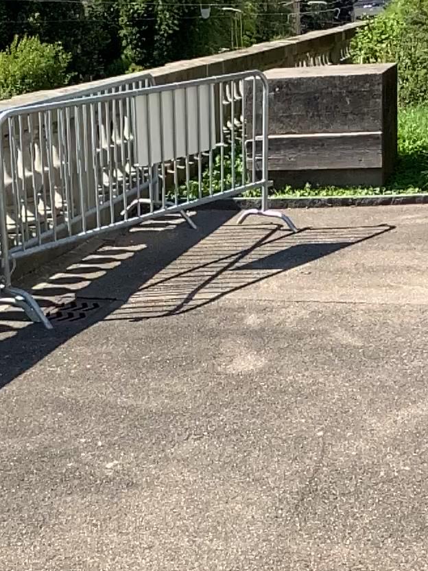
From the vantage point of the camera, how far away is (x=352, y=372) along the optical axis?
4.70m

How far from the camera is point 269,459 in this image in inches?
152

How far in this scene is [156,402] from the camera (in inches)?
178

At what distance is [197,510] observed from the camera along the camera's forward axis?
349 centimetres
